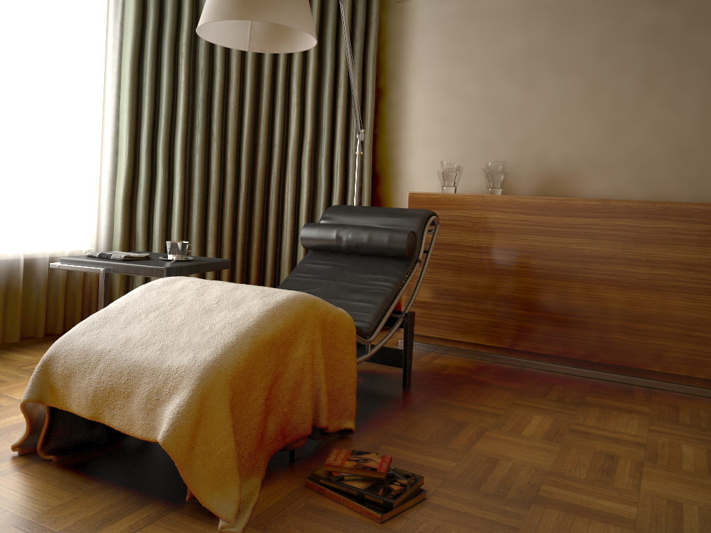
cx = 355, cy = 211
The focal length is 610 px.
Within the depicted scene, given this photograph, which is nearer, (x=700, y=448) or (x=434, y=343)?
(x=700, y=448)

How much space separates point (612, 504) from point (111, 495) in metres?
1.37

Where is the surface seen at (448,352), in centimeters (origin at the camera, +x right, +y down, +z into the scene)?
(52, 78, 342)

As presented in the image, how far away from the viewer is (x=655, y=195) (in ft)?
11.0

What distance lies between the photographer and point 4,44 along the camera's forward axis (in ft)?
9.59

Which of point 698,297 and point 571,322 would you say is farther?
point 571,322

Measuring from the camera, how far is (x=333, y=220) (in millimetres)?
3066

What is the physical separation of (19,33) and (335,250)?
6.11 ft

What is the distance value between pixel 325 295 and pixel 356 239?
31cm

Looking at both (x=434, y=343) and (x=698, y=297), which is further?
(x=434, y=343)

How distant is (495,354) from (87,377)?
2228 millimetres

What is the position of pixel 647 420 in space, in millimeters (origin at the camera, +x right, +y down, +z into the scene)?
(1169, 840, 2455)

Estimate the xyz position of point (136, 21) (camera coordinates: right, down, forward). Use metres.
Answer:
(-1.23, -1.06, 3.44)

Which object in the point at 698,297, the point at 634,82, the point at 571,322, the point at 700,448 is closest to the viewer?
the point at 700,448

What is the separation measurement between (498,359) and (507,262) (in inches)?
20.5

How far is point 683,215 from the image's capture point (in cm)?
289

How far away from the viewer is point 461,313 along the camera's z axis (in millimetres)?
3375

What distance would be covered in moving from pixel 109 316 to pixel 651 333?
2.43 meters

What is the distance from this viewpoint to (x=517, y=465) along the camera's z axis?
195 centimetres

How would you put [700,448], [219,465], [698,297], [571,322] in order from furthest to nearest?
1. [571,322]
2. [698,297]
3. [700,448]
4. [219,465]

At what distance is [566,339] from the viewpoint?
10.2 feet

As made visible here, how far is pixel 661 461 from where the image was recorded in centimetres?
204

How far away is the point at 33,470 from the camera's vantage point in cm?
174
